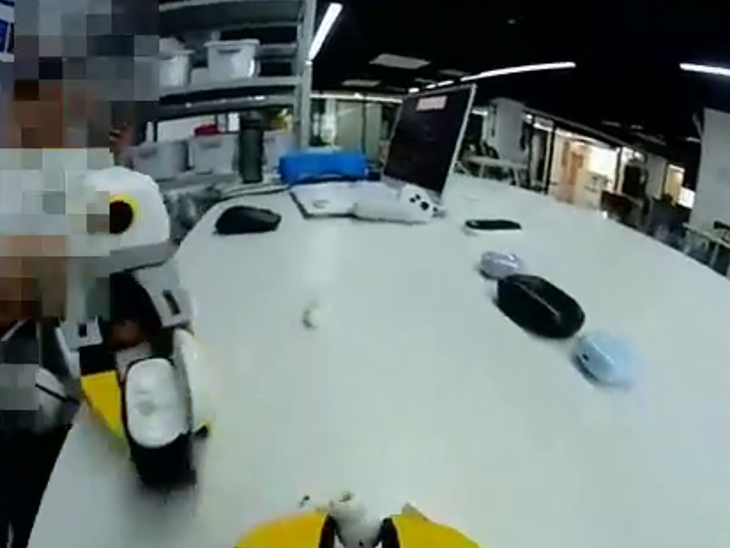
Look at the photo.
Tell me the distance from the viewpoint to the case located at [156, 398]. Use a full sentence.

The distance from the camera to the case located at [156, 398] is 0.136 m.

Depth estimate for the spot at [363, 416], please. Use a full sentence.

The camera sees the spot at [363, 416] at a depth of 0.187 m.

Would you say the spot at [228, 53] sits under 2.3 m away from the camera? (yes/no)

yes

Estimate how far from the lens the laptop located at [423, 154] is. Use a full sentence.

The distance from the camera to the laptop located at [423, 154] is 0.751 m.

The mouse located at [246, 220] is how far from the camera? Use a full sentence.

From where the picture was taken, the mouse located at [246, 220] is about 0.525 m away.

Who's farther from the camera here, the spot at [243, 177] or the spot at [423, 356]? Use a full sentence.

Seen from the camera, of the spot at [243, 177] and the spot at [423, 356] the further one is the spot at [243, 177].

Depth to the earbud located at [311, 315], please. Use a full sentence.

The estimated depth of the earbud located at [311, 315] from the camera is 0.277 m.

Please identify which of the spot at [471, 89] and the spot at [131, 419] is nearest the camera. Use a full sentence.

Between the spot at [471, 89] and the spot at [131, 419], the one more in the foreground is the spot at [131, 419].

